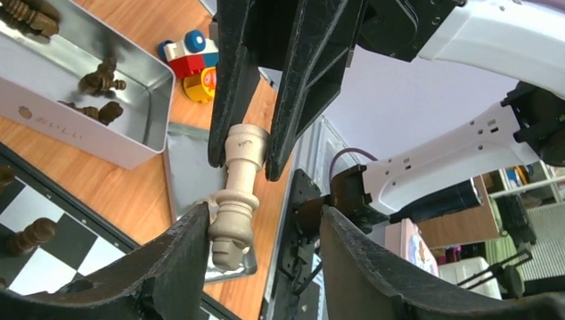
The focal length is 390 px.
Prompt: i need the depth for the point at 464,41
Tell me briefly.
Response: The point at 464,41 is at a depth of 11.8 in.

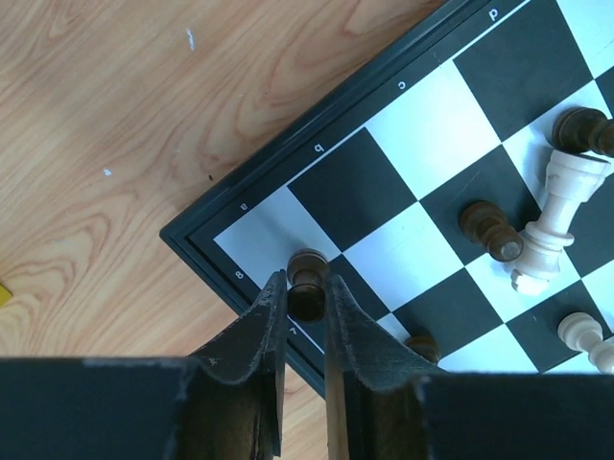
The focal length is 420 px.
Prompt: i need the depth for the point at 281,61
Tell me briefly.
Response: The point at 281,61 is at a depth of 6.2 in.

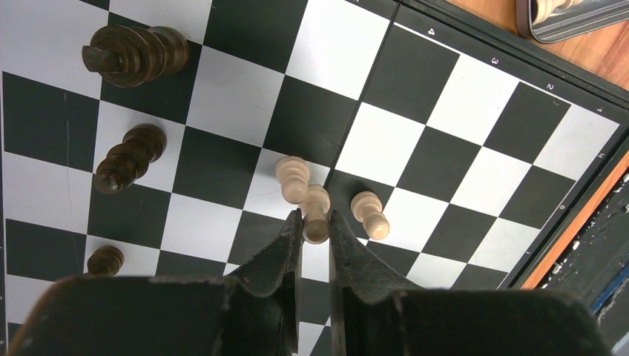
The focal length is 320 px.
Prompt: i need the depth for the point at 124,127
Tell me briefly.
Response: The point at 124,127 is at a depth of 5.5 in.

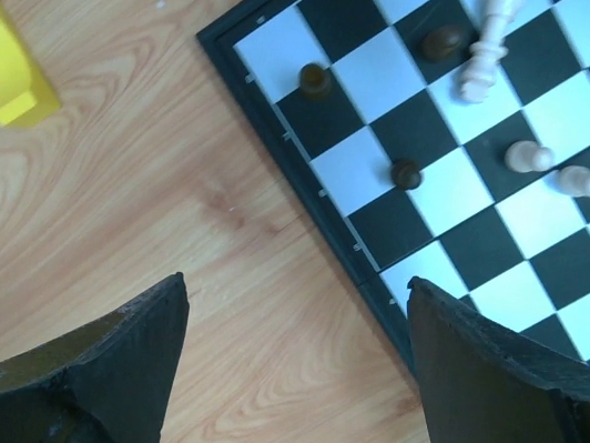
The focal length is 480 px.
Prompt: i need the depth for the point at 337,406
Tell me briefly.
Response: The point at 337,406 is at a depth of 11.9 in.

